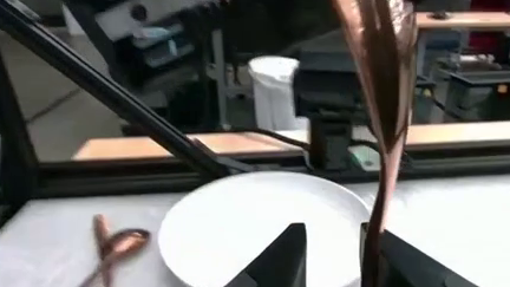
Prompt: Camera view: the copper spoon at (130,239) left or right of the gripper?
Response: left

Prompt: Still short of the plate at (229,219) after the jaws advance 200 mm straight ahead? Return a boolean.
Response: true

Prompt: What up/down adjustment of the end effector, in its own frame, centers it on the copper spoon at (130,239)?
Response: down by 133 mm

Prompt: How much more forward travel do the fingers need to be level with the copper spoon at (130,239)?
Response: 218 mm

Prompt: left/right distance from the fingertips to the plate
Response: left by 78 mm

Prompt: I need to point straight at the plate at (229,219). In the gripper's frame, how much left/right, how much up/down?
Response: left by 78 mm and down by 127 mm

